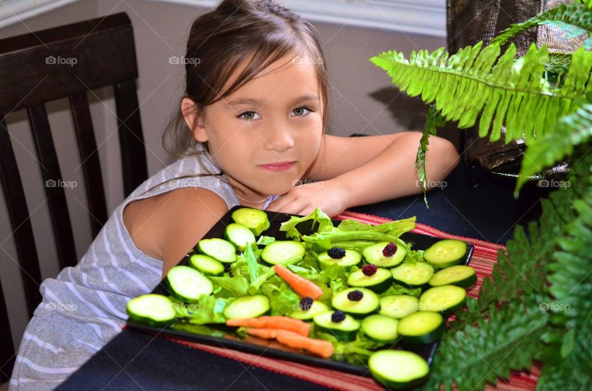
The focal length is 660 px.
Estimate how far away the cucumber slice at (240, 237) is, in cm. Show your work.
Edge pixels: (229, 224), (250, 245)
Physical size ≈ 3.8 cm
Size in the image = √((250 − 229)² + (245 − 224)²) = 30 px
Depth = focal length × physical size ÷ size in the image = 660 × 3.8 ÷ 30 = 83.6 cm
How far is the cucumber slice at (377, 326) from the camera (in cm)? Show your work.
Edge pixels: (360, 327), (397, 327)
Physical size ≈ 3.7 cm
Size in the image = 397 − 360 = 37 px
Depth = focal length × physical size ÷ size in the image = 660 × 3.7 ÷ 37 = 66.0 cm
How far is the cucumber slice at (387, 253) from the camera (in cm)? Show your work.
Edge pixels: (361, 253), (406, 253)
Physical size ≈ 5.4 cm
Size in the image = 406 − 361 = 45 px
Depth = focal length × physical size ÷ size in the image = 660 × 5.4 ÷ 45 = 79.2 cm
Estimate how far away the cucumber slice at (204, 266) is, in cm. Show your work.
Edge pixels: (190, 256), (222, 273)
Physical size ≈ 4.2 cm
Size in the image = √((222 − 190)² + (273 − 256)²) = 36 px
Depth = focal length × physical size ÷ size in the image = 660 × 4.2 ÷ 36 = 77.0 cm
